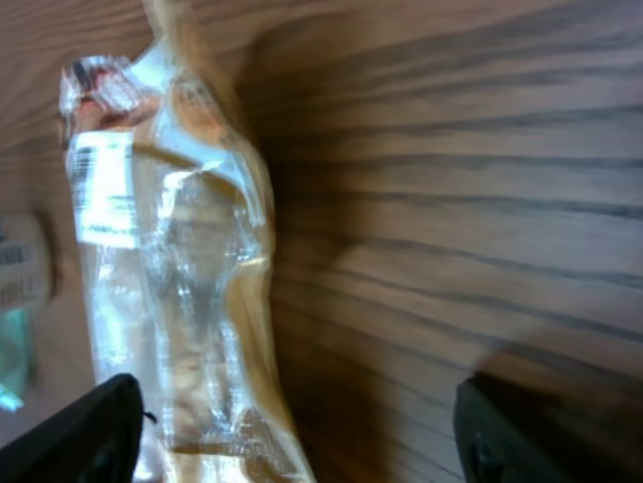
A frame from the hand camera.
The camera sees the spot at pixel x=582, y=22 at a depth of 0.077 m.
Taking depth into account, the spot at pixel x=342, y=87 and the spot at pixel x=286, y=442 are 0.096 m apart.
The spot at pixel x=276, y=124 sits 0.127 m from the camera.
Between the spot at pixel x=425, y=415 and the spot at pixel x=452, y=427, the distance is 0.007 m.
Straight-line distance, the spot at pixel x=276, y=124 to the spot at pixel x=582, y=22: 0.078 m.
The distance from the camera to the spot at pixel x=344, y=395 comes out to 0.123 m.
